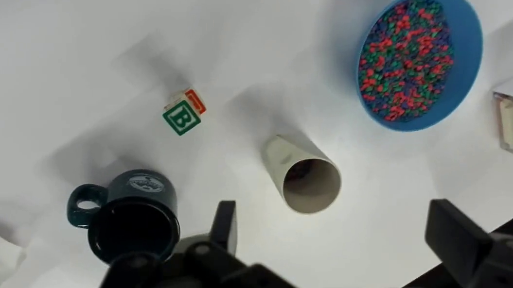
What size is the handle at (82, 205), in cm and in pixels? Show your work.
Physical size ≈ 5.8 cm
Endpoints: (70, 223), (97, 185)
Apparent size = sqrt((97 - 70)^2 + (223 - 185)^2) = 47 px
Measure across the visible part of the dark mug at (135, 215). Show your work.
Physical size ≈ 12.2 cm
Endpoints: (70, 222), (176, 212)
Apparent size = sqrt((176 - 70)^2 + (222 - 212)^2) = 106 px
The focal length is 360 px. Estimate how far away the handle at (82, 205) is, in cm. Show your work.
Distance from the camera = focal length * physical size / apparent size = 360 * 5.8 / 47 = 44.4 cm
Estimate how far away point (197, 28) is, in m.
0.424
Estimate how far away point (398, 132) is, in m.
0.551
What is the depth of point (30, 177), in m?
0.455
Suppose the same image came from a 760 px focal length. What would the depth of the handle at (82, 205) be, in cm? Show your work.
Distance from the camera = focal length * physical size / apparent size = 760 * 5.8 / 47 = 93.8 cm
